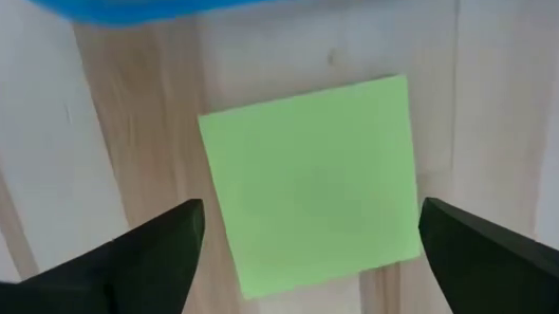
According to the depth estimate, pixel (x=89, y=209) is 12.3 cm from the camera.
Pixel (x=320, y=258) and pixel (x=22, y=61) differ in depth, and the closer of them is pixel (x=22, y=61).
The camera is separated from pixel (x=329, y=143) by 12.6 cm.
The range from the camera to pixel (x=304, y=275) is 14.0 cm.
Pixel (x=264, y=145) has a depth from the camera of 12.3 cm.
